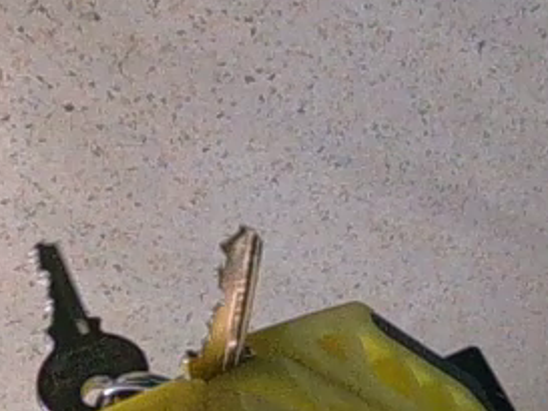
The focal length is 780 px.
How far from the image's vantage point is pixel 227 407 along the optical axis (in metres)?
0.084

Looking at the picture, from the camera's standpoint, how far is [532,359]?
575mm

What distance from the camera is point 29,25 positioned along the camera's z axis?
24.8cm

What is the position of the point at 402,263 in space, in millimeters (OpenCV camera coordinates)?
(67, 30, 430)

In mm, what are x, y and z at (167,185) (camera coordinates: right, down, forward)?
(-44, -8, 321)

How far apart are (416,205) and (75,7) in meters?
0.213

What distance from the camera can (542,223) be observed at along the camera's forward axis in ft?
1.520

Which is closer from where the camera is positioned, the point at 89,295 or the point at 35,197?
the point at 35,197

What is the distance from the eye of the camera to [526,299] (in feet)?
1.683

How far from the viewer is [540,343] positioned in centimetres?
56.5

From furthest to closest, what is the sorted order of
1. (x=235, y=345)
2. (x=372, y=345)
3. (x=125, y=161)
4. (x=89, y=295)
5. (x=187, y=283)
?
1. (x=187, y=283)
2. (x=89, y=295)
3. (x=125, y=161)
4. (x=372, y=345)
5. (x=235, y=345)

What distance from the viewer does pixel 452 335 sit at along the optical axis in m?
0.504

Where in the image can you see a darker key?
(69, 337)

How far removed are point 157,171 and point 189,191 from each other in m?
0.020

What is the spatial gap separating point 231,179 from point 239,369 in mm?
240

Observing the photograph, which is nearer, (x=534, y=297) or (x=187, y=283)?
(x=187, y=283)

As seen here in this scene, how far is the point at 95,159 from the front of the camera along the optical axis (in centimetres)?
29.6

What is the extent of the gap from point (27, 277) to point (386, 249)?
0.612ft
